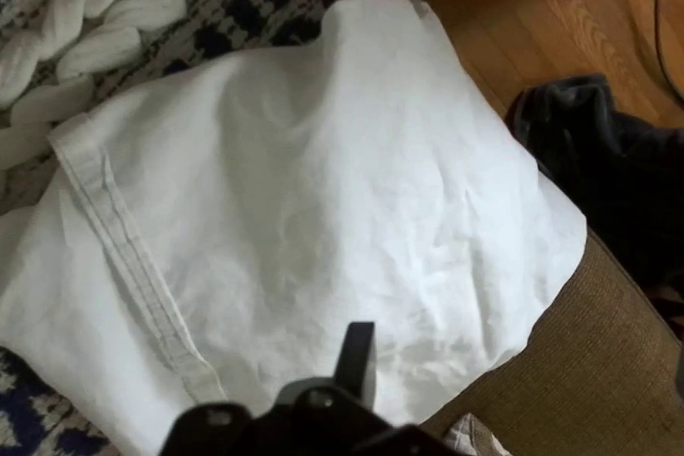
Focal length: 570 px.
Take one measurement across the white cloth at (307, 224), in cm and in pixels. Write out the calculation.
True size ≈ 24.0 cm
Endpoints: (69, 399), (484, 96)
Size in the image = √((484 − 69)² + (399 − 96)²) = 514 px
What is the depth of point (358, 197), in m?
0.236
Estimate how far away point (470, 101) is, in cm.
29.2
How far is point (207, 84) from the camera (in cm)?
21.8
